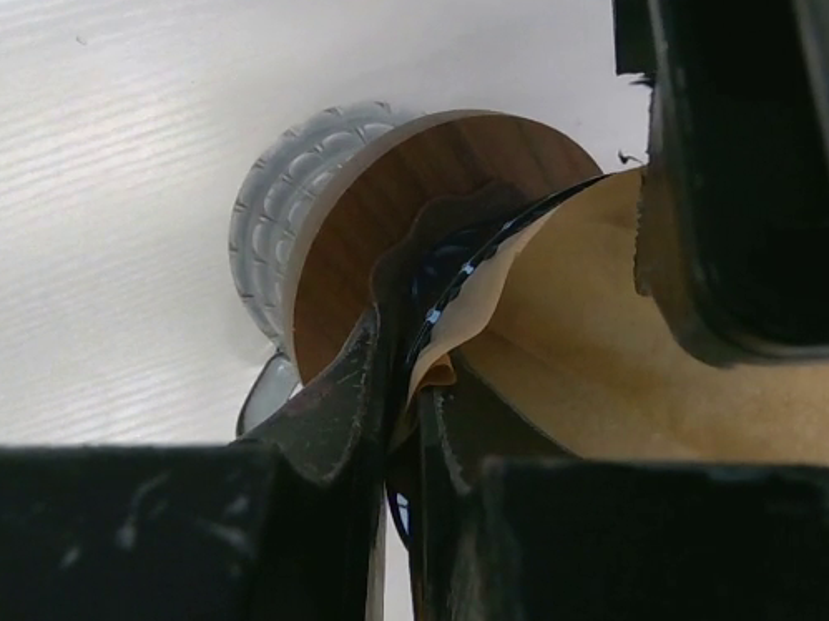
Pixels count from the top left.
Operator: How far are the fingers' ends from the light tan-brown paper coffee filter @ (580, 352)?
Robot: 0.043 meters
